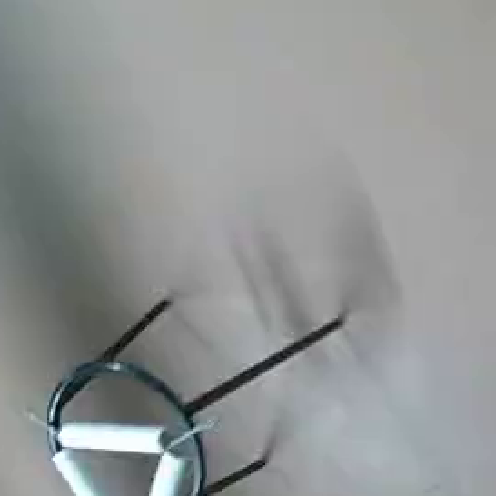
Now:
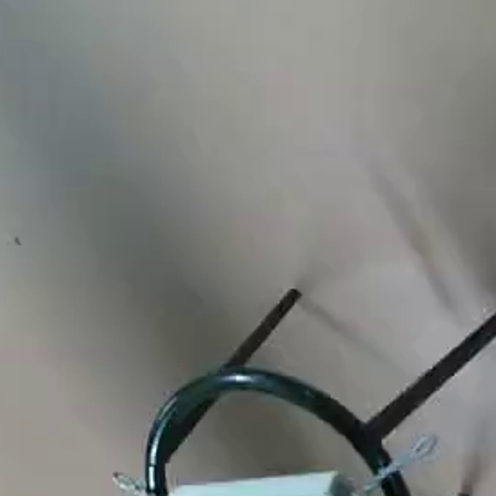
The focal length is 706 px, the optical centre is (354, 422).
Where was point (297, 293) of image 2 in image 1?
[166, 303]
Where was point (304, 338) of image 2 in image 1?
[168, 333]
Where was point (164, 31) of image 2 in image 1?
[98, 103]
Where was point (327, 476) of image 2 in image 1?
[159, 429]
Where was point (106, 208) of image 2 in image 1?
[32, 209]
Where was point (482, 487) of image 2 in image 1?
[276, 455]
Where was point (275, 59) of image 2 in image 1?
[174, 144]
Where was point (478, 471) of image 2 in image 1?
[274, 444]
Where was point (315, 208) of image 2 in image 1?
[187, 247]
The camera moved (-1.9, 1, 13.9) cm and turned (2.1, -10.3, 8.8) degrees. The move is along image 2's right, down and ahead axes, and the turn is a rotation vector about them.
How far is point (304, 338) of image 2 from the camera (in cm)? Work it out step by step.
Same point in image 1: (168, 333)
Lens distortion: small
Corrected for the turn = (168, 333) rotated by (-2.1, 10.3, -8.8) degrees = (290, 380)
Parallax in y = 380 − 338 = 42 px
Pixels from centre = 380 − 422 = -42 px
Depth = (focal length × move down − pixels from centre × move ahead) / parallax = (706 × 1 − (-42) × 13.9) / 42 = (706 − (-583.8)) / 42 = 1289.8 / 42 = 30.7 cm
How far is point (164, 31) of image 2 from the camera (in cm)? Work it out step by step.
Same point in image 1: (98, 103)
Lens distortion: small
Corrected for the turn = (98, 103) rotated by (-2.1, 10.3, -8.8) degrees = (196, 180)
Parallax in y = 180 − 31 = 149 px
Pixels from centre = 180 − 422 = -242 px
Depth = (focal length × move down − pixels from centre × move ahead) / parallax = (706 × 1 − (-242) × 13.9) / 149 = (706 − (-3363.8)) / 149 = 4069.8 / 149 = 27.3 cm
